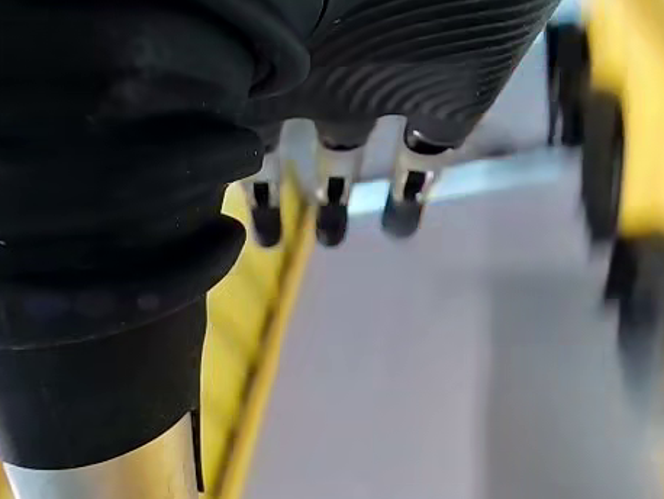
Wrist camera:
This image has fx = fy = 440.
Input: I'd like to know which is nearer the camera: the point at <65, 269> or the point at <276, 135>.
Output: point at <65, 269>
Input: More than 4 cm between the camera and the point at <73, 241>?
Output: yep
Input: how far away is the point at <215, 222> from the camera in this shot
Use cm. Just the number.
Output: 7.2
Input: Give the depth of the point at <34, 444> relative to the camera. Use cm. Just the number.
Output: 6.3
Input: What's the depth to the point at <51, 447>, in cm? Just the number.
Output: 6.3
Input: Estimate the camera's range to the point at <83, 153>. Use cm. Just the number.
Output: 5.1
